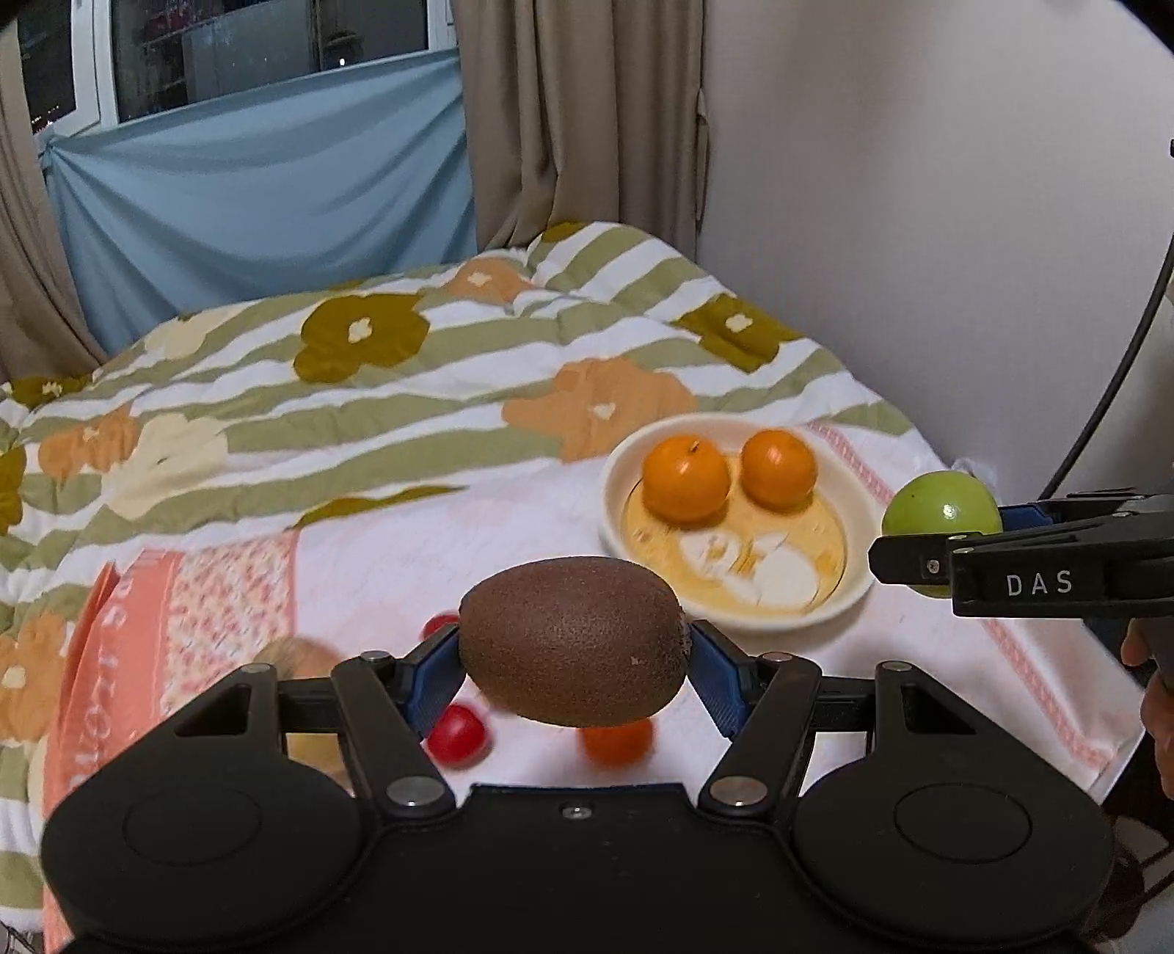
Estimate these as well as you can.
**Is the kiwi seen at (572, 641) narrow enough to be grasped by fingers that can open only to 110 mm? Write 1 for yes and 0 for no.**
1

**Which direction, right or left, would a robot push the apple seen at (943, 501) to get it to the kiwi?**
Left.

